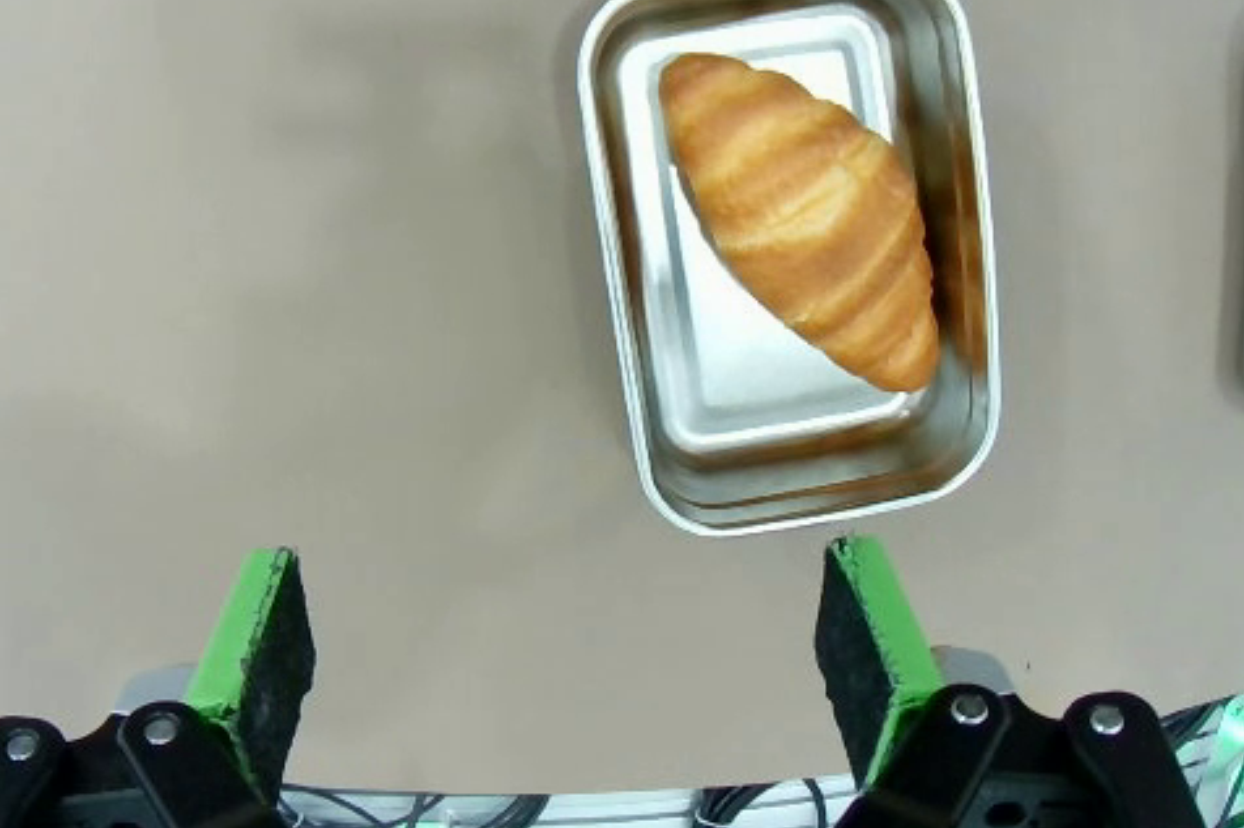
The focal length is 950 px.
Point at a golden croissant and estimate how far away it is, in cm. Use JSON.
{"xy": [803, 199], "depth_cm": 29.3}
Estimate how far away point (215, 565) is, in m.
0.389
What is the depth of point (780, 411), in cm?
35.9
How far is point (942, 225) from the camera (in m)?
0.313
